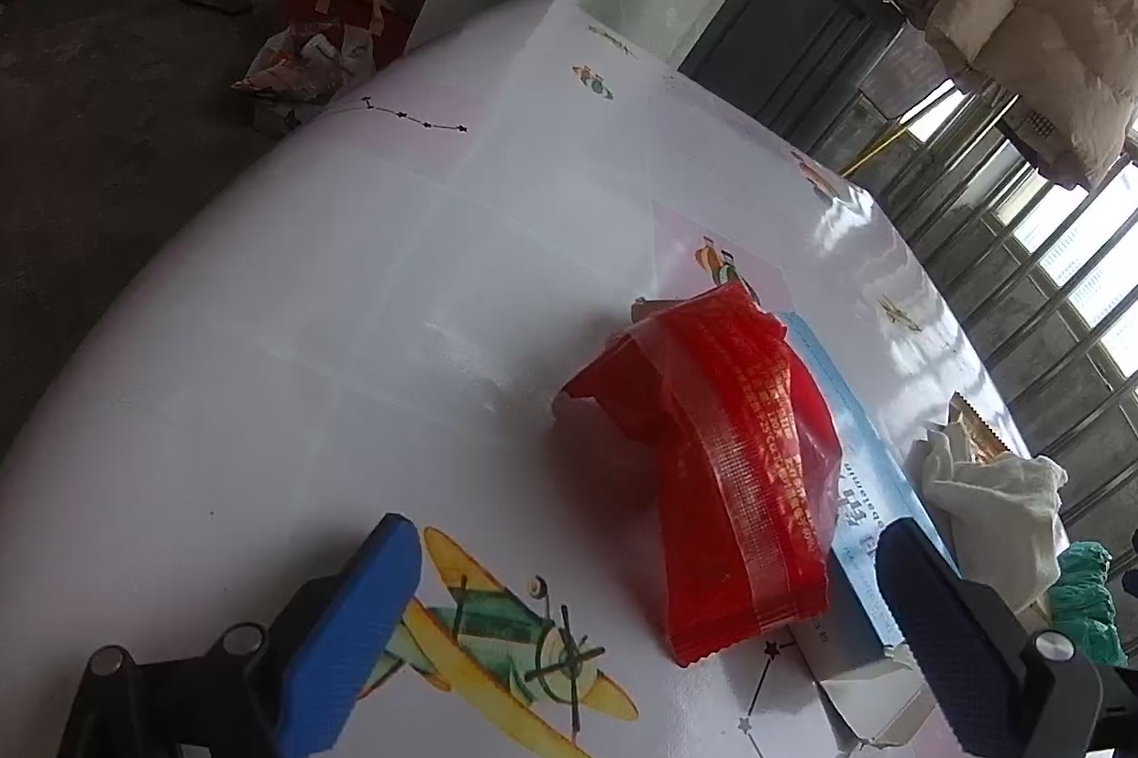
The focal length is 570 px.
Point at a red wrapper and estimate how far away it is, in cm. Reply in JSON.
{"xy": [705, 381], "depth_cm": 14.3}
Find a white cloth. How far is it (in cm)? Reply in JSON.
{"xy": [1000, 506], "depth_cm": 20.9}
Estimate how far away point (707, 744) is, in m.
0.12
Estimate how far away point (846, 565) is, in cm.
14.6
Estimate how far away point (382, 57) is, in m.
0.93
